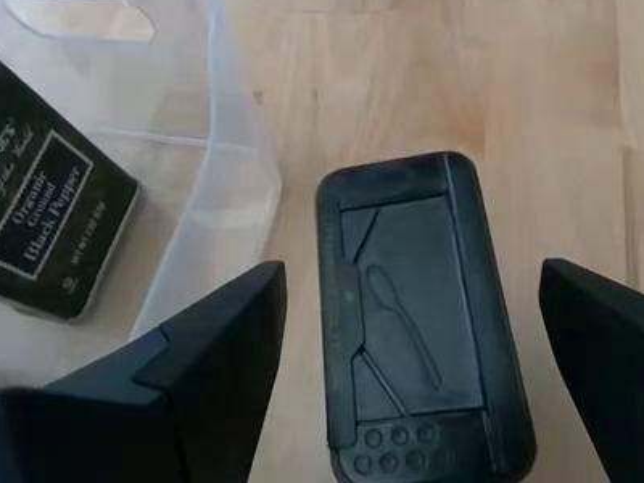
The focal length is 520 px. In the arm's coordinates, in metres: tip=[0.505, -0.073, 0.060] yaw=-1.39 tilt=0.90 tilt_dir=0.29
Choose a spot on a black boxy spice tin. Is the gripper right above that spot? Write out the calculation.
Black boxy spice tin: at (422, 313)
Spot straight below the gripper: (406, 289)
Gap right in the picture ≈ 0.004 m
Gap up in the picture ≈ -0.014 m
Picture right, in the arm's axes = (cos(yaw), sin(yaw)) = (cos(-1.39), sin(-1.39)) = (0.180, -0.984)
Picture up, in the arm's axes = (-sin(yaw), cos(yaw)) = (0.984, 0.180)
Move = gap right × picture right + gap up × picture up = 0.004 × (0.180, -0.984) + (-0.014) × (0.984, 0.180) = (-0.013, -0.006) m
New position = tip + move = (0.505, -0.073) + (-0.013, -0.006) = (0.492, -0.079) m
Length of the move = √((-0.013)² + (-0.006)²) = 0.014 m
Lined up (within 0.02 m)? 0.014 < 0.02, so yes
